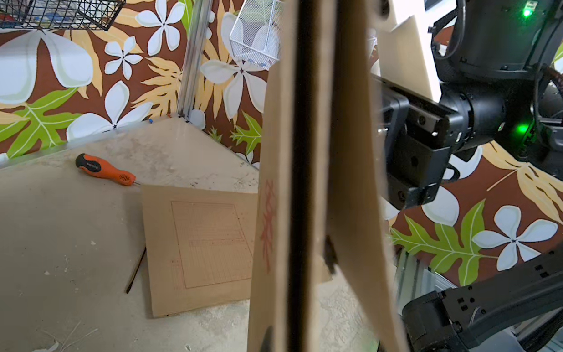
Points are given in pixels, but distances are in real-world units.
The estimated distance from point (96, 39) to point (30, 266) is 42.2 centimetres.
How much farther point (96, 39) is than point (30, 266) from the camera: 18.4 centimetres.
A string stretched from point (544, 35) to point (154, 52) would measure 77.3 centimetres.
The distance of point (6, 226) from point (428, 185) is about 58.9 centimetres.
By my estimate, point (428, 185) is 20.6 centimetres from the camera.
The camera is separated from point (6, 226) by 47.7 centimetres.
